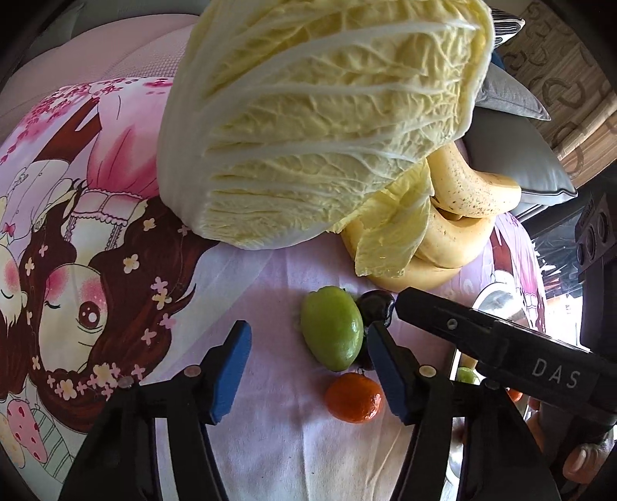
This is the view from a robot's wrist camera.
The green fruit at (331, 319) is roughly 3.7 cm across.
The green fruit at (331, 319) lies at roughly 13.2 cm from the camera.
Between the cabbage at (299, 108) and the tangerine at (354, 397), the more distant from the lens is the tangerine.
